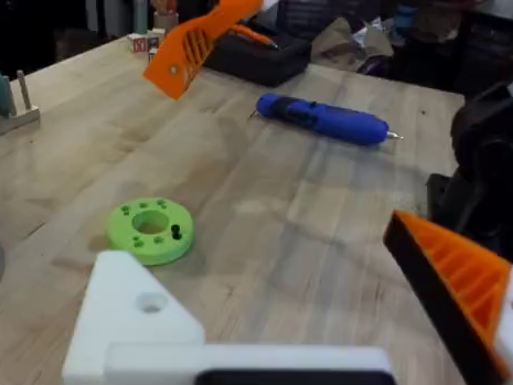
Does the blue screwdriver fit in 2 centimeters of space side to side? Nope.
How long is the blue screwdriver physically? At its longest, the blue screwdriver measures roughly 24.2 centimeters.
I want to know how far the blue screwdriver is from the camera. The estimated depth of the blue screwdriver from the camera is 61.0 centimeters.
